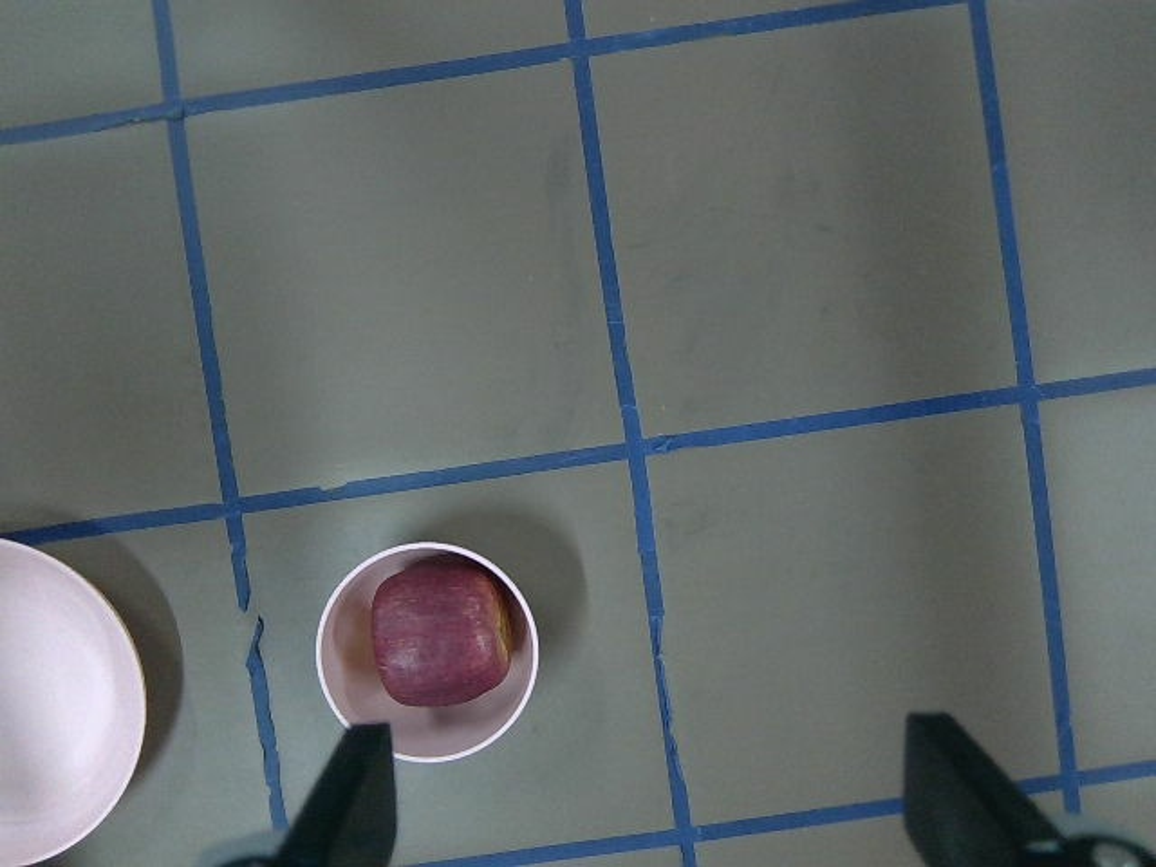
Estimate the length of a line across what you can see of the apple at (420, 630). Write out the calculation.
Actual span ≈ 7.3 cm
Edge pixels: (372, 633), (511, 627)
Apparent span = √((511 - 372)² + (633 - 627)²) = 139 px
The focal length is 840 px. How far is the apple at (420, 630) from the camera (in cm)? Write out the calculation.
Distance from the camera = focal length · actual span / apparent span = 840 · 7.3 / 139 = 44.1 cm
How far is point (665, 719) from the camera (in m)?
0.509
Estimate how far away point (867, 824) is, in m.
0.511
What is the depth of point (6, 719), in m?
0.504
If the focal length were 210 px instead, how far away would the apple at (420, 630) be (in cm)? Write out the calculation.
Distance from the camera = focal length · actual span / apparent span = 210 · 7.3 / 139 = 11.0 cm
